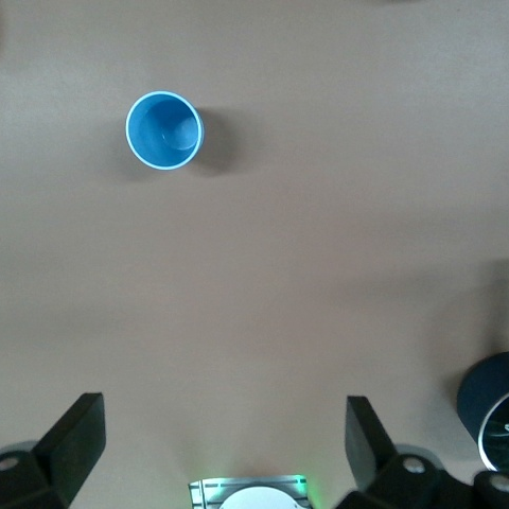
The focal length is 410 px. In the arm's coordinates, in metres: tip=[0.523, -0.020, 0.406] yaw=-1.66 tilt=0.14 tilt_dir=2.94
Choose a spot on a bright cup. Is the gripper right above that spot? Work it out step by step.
Bright cup: pixel (164, 126)
Where the gripper would land: (249, 222)
Error right in the picture ≈ -0.105 m
Error up in the picture ≈ 0.127 m
Picture right, in the arm's axes = (cos(yaw), sin(yaw)) = (cos(-1.66), sin(-1.66)) = (-0.089, -0.996)
Picture up, in the arm's axes = (-sin(yaw), cos(yaw)) = (0.996, -0.089)
Move = error right * picture right + error up * picture up = -0.105 * (-0.089, -0.996) + 0.127 * (0.996, -0.089) = (0.136, 0.093) m
Target = tip + move = (0.523, -0.020) + (0.136, 0.093) = (0.659, 0.073) m
Length of the move = sqrt(0.136^2 + 0.093^2) = 0.165 m
Lined up (within 0.02 m)? 0.165 >= 0.02, so no
